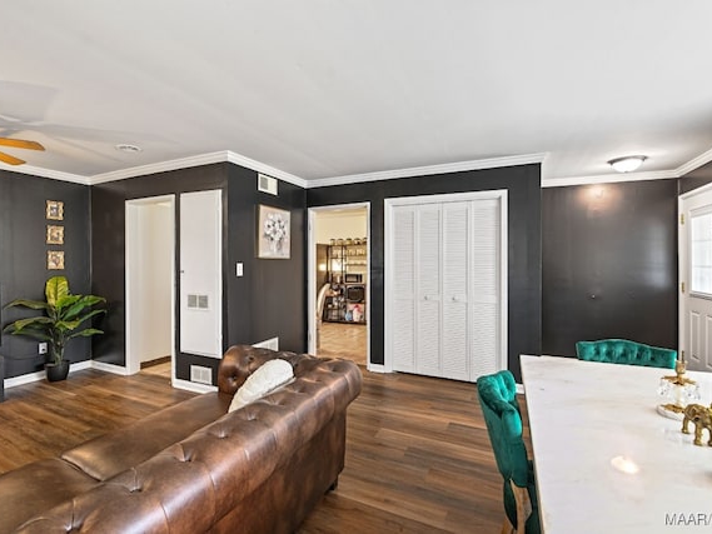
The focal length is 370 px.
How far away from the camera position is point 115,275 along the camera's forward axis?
14.6 ft

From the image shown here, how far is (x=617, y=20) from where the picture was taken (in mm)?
1751

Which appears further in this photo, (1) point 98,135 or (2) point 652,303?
(2) point 652,303

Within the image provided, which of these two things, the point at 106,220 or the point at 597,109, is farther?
the point at 106,220

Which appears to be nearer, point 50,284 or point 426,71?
point 426,71

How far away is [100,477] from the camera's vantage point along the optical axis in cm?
154

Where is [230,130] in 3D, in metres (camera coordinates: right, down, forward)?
(-1.07, -1.17, 3.11)

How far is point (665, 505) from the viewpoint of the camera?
2.86 feet

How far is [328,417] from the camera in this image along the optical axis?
1746mm

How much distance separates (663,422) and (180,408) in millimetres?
2373

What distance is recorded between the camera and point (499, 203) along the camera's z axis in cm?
404

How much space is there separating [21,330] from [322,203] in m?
3.71

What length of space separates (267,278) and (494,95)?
117 inches

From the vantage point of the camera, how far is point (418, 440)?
2790 millimetres

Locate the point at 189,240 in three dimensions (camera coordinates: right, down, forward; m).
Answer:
(-1.81, -0.29, 3.92)

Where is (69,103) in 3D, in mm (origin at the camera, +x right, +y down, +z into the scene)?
(-1993, -1140, 2488)

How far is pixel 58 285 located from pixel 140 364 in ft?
4.45

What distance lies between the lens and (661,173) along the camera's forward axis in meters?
4.56

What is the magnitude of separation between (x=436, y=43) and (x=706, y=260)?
404cm

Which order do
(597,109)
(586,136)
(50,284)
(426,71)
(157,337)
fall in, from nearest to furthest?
(426,71) → (597,109) → (586,136) → (50,284) → (157,337)

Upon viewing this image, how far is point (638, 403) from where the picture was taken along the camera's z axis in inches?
59.3

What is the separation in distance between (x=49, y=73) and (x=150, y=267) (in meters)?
3.05

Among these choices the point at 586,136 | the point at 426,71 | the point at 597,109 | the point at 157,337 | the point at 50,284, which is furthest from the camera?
the point at 157,337
